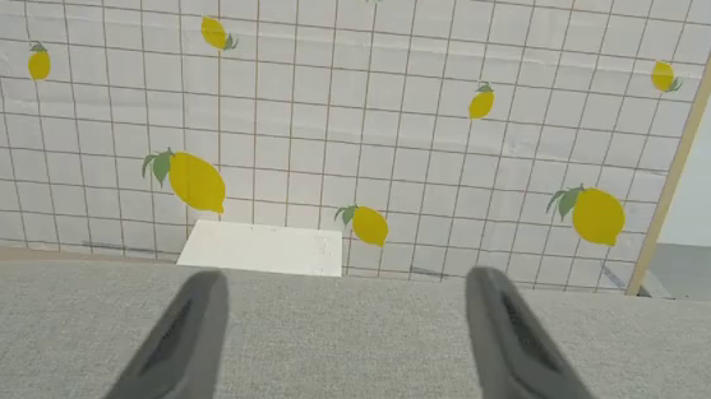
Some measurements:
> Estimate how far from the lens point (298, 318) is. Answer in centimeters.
37.4 centimeters
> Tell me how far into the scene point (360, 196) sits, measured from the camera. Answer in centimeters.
92.7 centimeters
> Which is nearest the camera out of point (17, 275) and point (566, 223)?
point (17, 275)
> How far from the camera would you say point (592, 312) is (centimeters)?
41.3 centimeters
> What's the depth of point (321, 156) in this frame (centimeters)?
89.7 centimeters
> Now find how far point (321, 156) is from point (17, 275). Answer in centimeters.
53.6 centimeters
